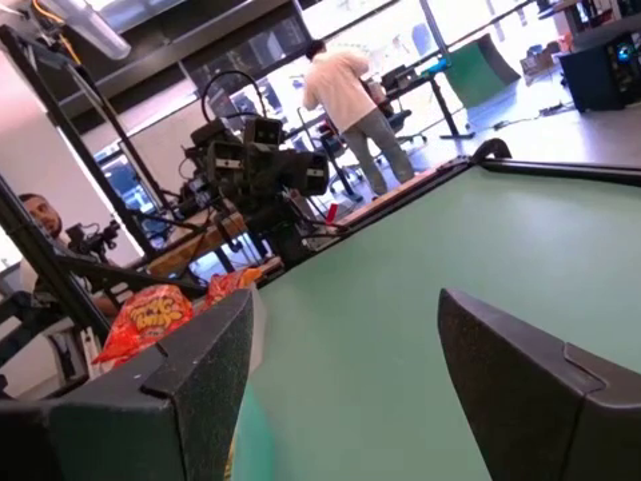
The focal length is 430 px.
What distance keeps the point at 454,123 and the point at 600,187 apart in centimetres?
346.7

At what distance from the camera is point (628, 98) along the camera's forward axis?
2.958 meters

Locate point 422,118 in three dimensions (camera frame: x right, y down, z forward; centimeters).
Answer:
(88.4, -105.8, 379.4)

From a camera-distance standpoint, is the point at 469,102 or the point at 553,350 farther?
the point at 469,102

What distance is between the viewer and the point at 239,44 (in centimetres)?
380.4

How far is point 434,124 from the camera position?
372.0 centimetres

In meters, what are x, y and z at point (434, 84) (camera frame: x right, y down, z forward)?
(0.965, -1.315, 3.701)

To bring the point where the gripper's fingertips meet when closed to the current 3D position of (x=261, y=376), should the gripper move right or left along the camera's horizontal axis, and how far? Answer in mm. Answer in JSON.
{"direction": "left", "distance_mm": 77}

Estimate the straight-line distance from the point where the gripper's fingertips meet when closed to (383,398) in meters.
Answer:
0.280

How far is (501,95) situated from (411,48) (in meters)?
0.923

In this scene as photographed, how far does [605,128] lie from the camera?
2688 mm

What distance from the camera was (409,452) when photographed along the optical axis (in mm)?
302

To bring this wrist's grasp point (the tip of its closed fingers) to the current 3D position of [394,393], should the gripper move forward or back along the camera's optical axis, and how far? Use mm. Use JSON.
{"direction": "forward", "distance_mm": 253}

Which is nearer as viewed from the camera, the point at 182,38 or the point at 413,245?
the point at 413,245

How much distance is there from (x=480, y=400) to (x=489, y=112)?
430.2 cm

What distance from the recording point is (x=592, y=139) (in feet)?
8.678

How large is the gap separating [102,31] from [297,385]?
3632 millimetres

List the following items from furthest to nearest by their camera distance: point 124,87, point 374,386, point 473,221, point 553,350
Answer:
point 124,87 → point 473,221 → point 374,386 → point 553,350

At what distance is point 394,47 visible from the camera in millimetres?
4003

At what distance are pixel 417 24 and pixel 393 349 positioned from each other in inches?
166.08

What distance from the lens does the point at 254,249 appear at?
833 mm

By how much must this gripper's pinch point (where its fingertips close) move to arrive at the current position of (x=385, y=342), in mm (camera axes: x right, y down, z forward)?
(54, 82, 321)

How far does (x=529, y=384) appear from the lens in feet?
0.242

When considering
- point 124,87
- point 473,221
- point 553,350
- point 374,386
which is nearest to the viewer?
point 553,350

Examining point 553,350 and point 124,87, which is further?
point 124,87

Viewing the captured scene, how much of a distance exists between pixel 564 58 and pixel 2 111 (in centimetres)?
389.2

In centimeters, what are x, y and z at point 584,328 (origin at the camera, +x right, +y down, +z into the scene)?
(19.6, 6.5, 32.3)
